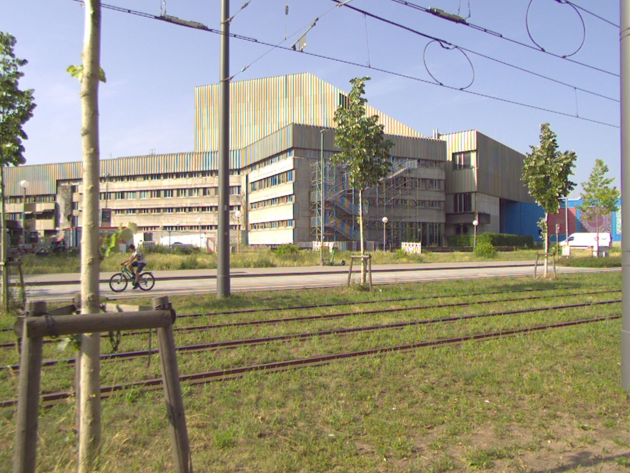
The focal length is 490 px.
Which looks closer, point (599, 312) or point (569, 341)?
point (569, 341)

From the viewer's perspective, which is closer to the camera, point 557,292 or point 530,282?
point 557,292

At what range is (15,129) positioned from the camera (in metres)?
10.8

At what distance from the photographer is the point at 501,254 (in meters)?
42.9

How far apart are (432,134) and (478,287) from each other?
59983mm

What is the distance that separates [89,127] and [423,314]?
882cm

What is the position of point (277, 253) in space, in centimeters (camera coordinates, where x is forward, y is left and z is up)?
(3341, 260, -109)

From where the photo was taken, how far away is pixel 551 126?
2146 centimetres

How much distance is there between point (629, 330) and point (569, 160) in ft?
58.7

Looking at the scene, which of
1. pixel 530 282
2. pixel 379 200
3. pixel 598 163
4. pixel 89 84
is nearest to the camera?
pixel 89 84

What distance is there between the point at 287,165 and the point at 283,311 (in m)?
53.4

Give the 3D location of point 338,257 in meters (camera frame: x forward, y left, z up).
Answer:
(32.77, -1.54, -1.32)

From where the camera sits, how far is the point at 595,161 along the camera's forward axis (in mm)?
40460

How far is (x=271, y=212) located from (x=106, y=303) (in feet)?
182

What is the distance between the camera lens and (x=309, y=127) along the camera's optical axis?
6200 cm

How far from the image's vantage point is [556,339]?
25.6 ft

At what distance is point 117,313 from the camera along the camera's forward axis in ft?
31.3

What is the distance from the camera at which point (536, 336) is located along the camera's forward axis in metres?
7.60

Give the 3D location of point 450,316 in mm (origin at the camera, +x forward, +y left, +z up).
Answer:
(9969, -2682, -1515)

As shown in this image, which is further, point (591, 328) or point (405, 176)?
point (405, 176)

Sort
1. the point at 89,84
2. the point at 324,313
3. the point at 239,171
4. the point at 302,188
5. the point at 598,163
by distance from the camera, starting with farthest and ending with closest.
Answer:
the point at 239,171 > the point at 302,188 > the point at 598,163 > the point at 324,313 > the point at 89,84

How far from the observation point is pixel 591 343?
749cm

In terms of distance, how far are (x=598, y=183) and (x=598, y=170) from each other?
117 cm
